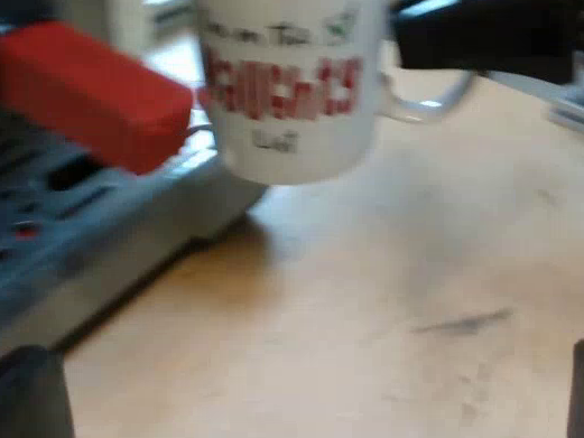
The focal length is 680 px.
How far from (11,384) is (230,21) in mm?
181

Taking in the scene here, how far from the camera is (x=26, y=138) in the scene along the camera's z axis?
0.36 m

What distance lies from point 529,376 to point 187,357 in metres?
0.18

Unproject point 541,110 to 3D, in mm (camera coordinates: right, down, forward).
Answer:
(216, -94, 591)

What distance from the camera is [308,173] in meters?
0.29

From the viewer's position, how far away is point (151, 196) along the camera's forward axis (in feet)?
1.12

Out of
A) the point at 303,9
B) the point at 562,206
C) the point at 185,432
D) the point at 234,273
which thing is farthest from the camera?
the point at 562,206

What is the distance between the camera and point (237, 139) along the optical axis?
0.951 feet

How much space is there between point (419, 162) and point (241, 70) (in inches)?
10.35

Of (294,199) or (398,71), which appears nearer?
(294,199)

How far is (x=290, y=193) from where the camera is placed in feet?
1.48

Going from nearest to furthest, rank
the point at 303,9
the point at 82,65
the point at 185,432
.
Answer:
the point at 82,65 < the point at 303,9 < the point at 185,432

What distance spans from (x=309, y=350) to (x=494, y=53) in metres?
0.17

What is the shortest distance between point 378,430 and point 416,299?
0.311 ft

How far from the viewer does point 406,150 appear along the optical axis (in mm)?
512

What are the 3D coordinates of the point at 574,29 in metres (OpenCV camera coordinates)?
(0.102, -0.068, 0.247)

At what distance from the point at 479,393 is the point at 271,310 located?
0.12 meters

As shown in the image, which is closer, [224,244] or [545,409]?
[545,409]

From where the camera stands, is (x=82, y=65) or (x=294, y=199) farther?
(x=294, y=199)

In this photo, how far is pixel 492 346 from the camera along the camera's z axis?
14.42 inches

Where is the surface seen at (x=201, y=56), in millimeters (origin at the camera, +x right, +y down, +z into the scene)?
(-37, -66, 280)

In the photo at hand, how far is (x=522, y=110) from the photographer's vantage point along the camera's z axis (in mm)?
587

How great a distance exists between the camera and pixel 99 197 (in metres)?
0.33
